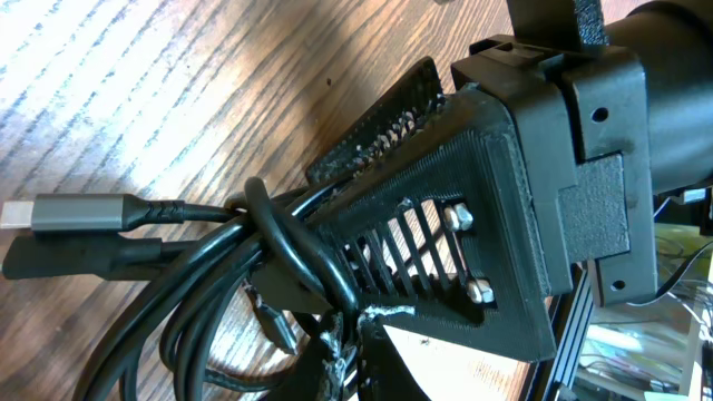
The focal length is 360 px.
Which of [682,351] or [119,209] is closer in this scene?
[119,209]

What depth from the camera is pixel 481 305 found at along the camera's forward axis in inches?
3.54

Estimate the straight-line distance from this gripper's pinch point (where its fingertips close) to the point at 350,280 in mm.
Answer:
13

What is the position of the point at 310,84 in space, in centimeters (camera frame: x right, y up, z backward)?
(-2.3, 5.8, -17.8)

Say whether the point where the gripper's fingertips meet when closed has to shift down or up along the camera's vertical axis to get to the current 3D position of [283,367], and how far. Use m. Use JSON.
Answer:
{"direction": "down", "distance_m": 0.049}

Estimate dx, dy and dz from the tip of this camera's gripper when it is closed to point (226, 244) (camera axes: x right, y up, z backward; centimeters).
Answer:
(-3.5, 2.2, -0.3)

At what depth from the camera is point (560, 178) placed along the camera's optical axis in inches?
2.80

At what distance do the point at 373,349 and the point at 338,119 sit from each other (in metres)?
0.140

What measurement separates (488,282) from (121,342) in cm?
9.4

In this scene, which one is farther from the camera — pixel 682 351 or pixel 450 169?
pixel 682 351

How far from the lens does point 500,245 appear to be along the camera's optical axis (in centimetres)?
7.8

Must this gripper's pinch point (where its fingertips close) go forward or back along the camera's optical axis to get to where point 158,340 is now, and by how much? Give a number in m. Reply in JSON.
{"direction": "forward", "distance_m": 0.047}

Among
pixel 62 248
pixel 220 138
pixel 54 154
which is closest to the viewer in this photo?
pixel 62 248

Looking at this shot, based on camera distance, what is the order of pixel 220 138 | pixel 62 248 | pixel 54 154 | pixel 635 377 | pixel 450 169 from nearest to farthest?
pixel 450 169
pixel 62 248
pixel 54 154
pixel 220 138
pixel 635 377

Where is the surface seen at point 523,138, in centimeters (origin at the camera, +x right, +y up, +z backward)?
(3.1, 1.2, -6.8)

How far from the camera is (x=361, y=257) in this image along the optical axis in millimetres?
98

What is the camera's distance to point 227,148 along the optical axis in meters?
0.155

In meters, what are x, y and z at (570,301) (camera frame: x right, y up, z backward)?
(0.216, -0.101, -0.363)

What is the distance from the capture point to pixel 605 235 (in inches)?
3.28

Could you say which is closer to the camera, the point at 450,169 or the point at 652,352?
the point at 450,169

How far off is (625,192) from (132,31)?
0.162 metres

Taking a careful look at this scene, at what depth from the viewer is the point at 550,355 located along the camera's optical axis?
8.7cm

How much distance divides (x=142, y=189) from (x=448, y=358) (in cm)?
23.2

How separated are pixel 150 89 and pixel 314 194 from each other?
0.082 m

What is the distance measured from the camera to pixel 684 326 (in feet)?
4.104

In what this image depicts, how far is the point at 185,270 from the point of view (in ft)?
0.314

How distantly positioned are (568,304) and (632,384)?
4.676 feet
